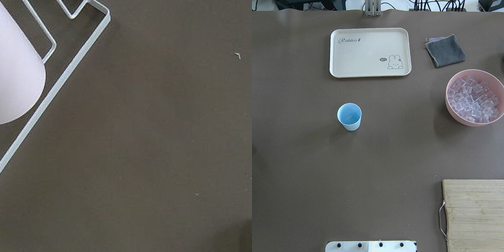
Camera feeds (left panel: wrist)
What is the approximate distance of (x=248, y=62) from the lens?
40.2 cm

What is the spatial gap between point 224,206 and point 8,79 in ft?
0.710

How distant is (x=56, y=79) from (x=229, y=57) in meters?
0.166

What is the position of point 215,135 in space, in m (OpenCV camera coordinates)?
(0.083, 0.009, 0.389)

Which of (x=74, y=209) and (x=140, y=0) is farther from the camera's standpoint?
(x=140, y=0)

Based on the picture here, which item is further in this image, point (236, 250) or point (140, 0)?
point (140, 0)

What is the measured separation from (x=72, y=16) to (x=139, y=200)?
0.187 m

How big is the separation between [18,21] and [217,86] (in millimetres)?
202

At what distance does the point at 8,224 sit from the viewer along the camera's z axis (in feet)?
1.249

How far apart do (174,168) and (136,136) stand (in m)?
0.046

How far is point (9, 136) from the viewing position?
15.59 inches

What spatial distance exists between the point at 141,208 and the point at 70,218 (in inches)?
2.50

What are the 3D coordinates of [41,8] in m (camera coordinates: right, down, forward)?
(-0.082, -0.114, 0.421)

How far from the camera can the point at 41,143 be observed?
0.394 meters

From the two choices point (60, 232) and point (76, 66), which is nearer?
point (60, 232)

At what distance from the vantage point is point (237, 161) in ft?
1.258

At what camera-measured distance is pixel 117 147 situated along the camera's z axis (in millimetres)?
391

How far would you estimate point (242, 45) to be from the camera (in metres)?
0.405

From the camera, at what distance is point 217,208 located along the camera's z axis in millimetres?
376

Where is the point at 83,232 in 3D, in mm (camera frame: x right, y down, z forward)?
(-38, 95, 377)

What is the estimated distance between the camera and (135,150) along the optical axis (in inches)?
15.33
